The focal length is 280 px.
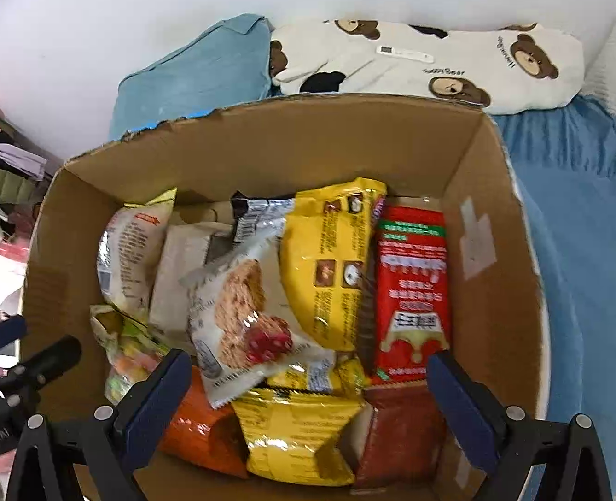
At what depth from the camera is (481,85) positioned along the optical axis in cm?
60.2

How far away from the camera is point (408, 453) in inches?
6.23

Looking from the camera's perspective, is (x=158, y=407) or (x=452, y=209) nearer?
(x=158, y=407)

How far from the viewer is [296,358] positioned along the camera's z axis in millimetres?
151

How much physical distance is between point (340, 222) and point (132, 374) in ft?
0.709

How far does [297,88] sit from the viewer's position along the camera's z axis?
749 millimetres

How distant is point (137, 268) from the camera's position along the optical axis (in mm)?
214

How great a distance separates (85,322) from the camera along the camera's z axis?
216 mm

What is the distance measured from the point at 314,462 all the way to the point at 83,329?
0.815ft

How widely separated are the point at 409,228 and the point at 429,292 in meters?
0.053

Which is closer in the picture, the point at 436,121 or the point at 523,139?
the point at 436,121

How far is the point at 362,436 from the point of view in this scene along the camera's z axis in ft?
0.592

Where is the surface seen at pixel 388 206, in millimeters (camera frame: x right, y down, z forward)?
(66, -37, 226)

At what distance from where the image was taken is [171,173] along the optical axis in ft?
0.712

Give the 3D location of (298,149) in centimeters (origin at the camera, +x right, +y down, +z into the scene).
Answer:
(-0.7, -7.1, 19.0)

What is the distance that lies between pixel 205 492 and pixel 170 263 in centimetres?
18.9

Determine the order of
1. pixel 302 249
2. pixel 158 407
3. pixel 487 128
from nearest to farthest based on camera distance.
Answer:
pixel 158 407 < pixel 487 128 < pixel 302 249

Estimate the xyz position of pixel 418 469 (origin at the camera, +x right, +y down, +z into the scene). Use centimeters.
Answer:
(8.4, 16.2, 15.4)

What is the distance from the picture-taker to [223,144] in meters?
0.187

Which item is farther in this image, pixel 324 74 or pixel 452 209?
pixel 324 74

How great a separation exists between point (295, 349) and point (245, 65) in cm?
94.1

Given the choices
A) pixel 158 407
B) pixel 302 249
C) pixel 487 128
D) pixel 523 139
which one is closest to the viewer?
pixel 158 407
